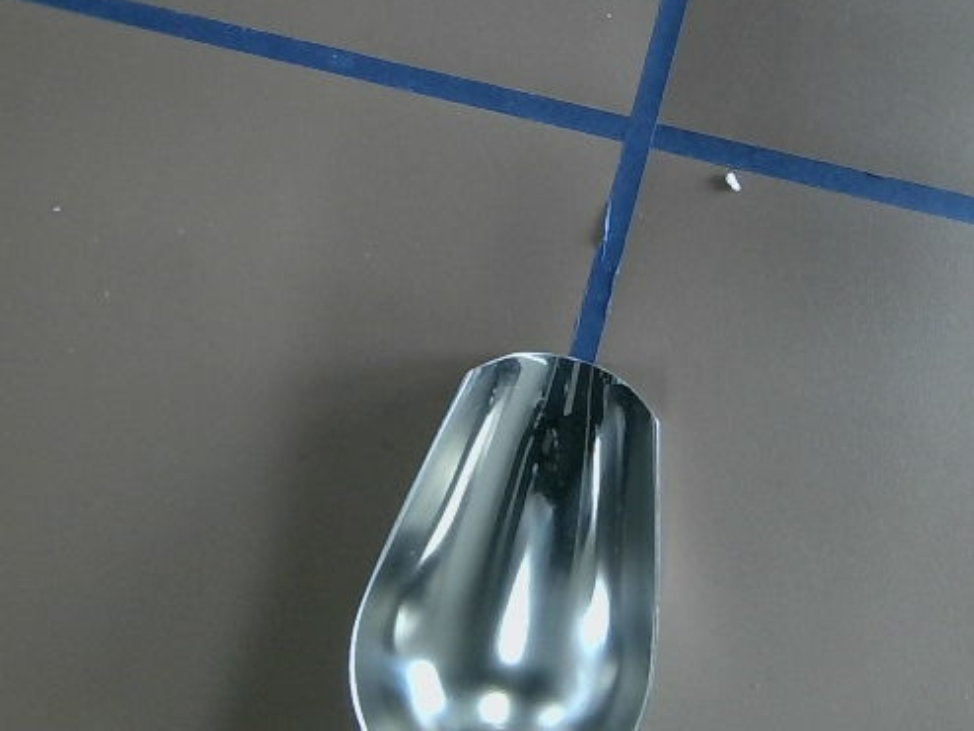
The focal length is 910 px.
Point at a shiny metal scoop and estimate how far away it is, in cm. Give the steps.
Location: (509, 601)
Endpoints: (387, 541), (655, 541)
Apparent size = 655 - 387 = 268 px
Real size ≈ 9.2 cm
Depth = focal length * real size / apparent size = 910 * 9.2 / 268 = 31.2 cm
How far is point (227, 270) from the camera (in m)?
0.352
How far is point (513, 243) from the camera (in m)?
0.346
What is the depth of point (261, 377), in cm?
34.7
